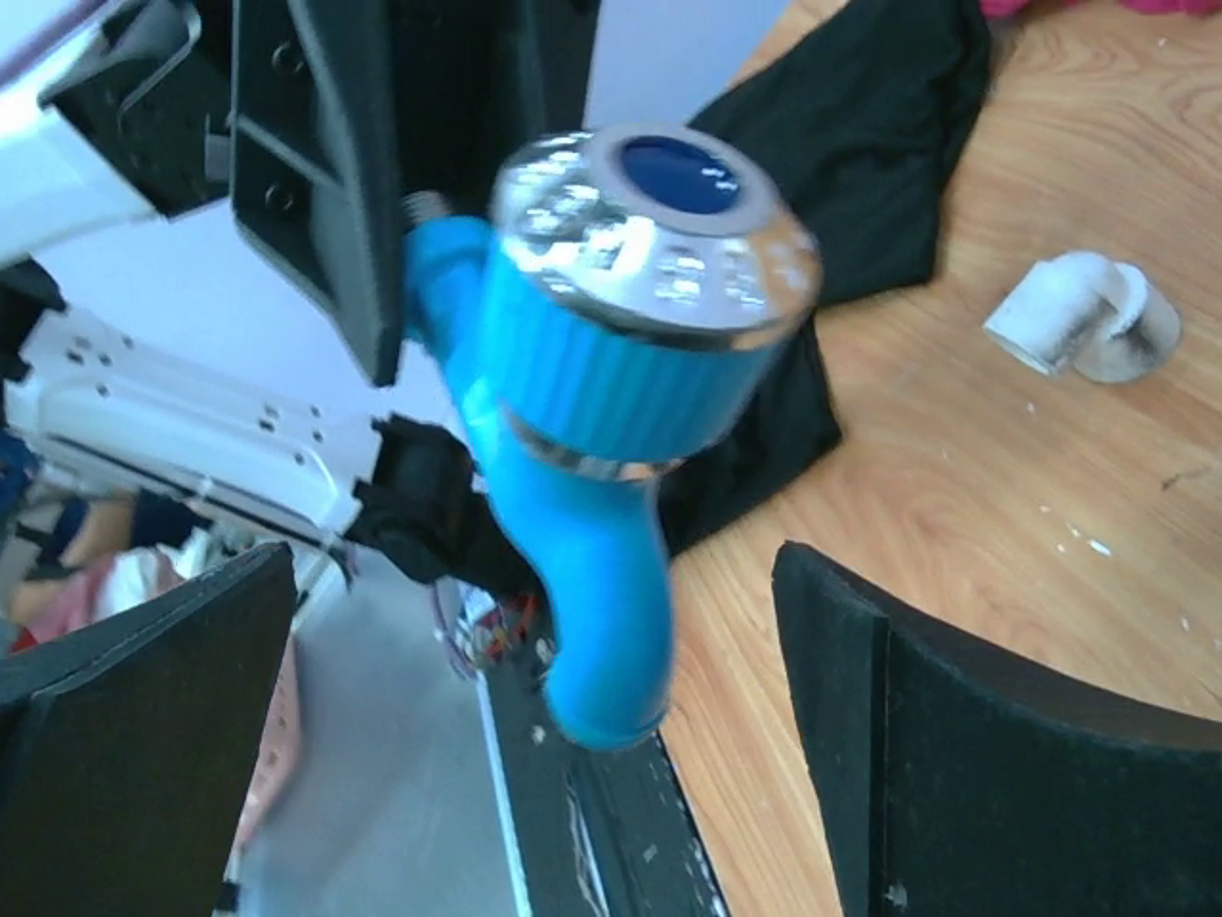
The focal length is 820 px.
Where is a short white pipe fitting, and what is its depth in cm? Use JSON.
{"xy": [1087, 319], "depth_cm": 28.8}
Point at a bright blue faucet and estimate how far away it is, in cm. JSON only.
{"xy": [610, 310], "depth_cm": 8.3}
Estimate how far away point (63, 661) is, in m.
0.089
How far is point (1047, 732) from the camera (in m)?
0.066
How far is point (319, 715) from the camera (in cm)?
78.3
